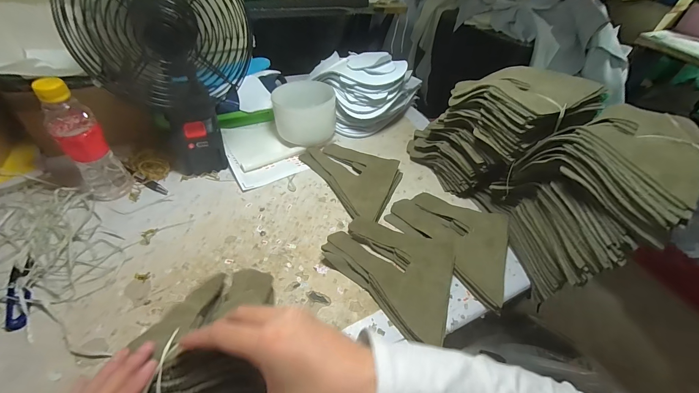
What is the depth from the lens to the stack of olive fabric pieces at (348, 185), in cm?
56.8
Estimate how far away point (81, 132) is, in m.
0.416
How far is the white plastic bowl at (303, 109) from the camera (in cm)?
62.3
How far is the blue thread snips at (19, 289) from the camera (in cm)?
38.2
